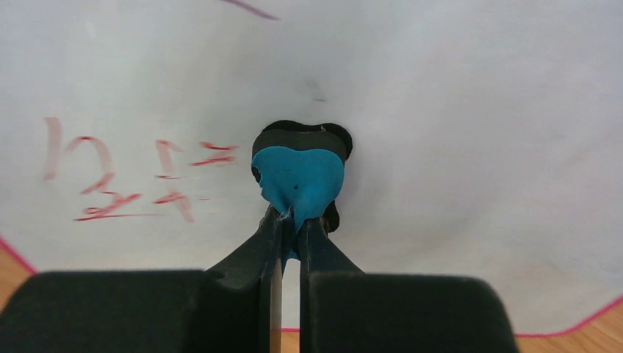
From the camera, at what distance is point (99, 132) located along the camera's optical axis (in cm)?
13.0

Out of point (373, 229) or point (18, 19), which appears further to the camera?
point (373, 229)

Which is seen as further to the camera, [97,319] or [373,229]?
[373,229]

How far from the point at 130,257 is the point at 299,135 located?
0.464 ft

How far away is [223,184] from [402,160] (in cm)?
8.3

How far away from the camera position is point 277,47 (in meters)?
0.106

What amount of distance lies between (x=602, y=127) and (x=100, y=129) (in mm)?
204

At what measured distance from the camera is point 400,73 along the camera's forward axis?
11.1cm

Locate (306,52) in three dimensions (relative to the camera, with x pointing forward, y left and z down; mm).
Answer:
(107, 1, -41)

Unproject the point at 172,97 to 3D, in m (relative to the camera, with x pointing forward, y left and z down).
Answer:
(0.119, 0.052, -0.029)

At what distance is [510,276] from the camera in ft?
0.652

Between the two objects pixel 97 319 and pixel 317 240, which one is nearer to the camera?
pixel 97 319

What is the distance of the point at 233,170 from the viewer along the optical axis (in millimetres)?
144

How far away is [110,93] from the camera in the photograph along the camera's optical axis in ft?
0.386

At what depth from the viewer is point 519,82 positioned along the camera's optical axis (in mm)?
113

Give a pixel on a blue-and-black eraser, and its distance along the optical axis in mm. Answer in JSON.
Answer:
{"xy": [300, 176], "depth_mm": 118}

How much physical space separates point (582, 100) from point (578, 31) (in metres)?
0.029

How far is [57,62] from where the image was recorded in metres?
0.109
